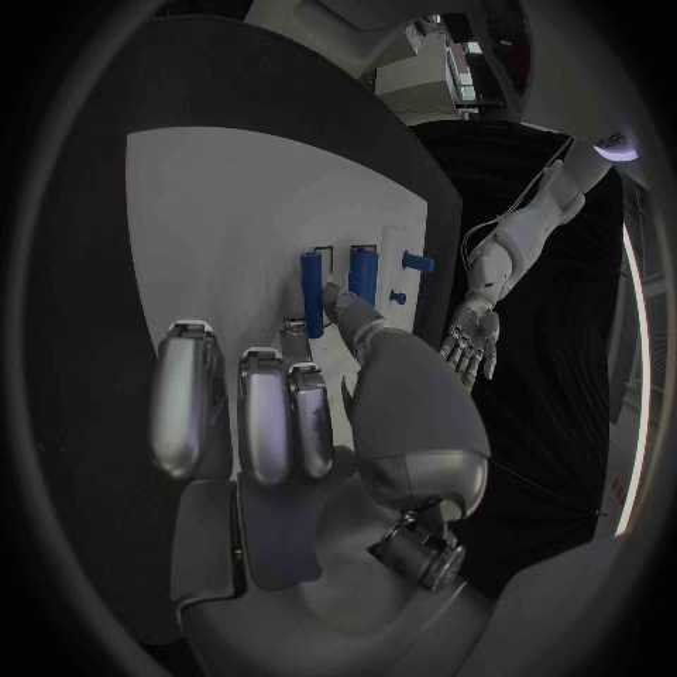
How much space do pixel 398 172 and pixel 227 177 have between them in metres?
0.218

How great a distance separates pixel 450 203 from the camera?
420mm

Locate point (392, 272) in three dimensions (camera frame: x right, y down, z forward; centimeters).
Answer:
(7.8, -6.9, 23.9)

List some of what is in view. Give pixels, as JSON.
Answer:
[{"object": "blue bar", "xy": [310, 292]}]

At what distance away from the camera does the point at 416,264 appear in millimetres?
238

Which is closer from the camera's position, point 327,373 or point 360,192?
point 360,192

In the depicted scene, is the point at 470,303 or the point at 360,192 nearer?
the point at 360,192

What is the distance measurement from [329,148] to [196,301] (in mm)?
140

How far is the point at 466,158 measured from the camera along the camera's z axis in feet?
3.079

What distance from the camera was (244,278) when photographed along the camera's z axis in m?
0.113

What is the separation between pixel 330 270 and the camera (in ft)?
0.500

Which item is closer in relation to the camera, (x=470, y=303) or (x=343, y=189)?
(x=343, y=189)

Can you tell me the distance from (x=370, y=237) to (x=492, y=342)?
0.294 meters

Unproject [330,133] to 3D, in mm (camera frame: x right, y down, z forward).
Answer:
(-3, -141, 127)

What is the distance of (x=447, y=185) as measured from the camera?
0.372m

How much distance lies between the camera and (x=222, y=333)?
11.0cm

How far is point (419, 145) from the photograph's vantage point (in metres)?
0.234

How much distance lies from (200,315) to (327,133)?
15.0cm
